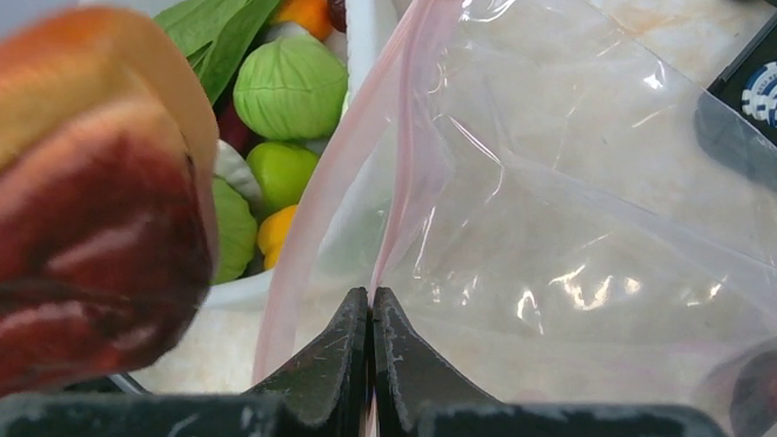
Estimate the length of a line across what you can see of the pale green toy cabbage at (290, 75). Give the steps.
Physical size ≈ 8.4 cm
Edge pixels: (290, 37), (290, 140)
Size in pixels = 140 − 37 = 103 px
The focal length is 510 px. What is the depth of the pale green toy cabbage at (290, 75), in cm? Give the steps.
Depth = focal length × physical size ÷ size in pixels = 510 × 8.4 ÷ 103 = 41.6 cm
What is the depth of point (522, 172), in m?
0.365
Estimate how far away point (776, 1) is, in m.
0.306
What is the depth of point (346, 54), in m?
0.489
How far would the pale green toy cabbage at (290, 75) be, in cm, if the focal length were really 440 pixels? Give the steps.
Depth = focal length × physical size ÷ size in pixels = 440 × 8.4 ÷ 103 = 35.9 cm
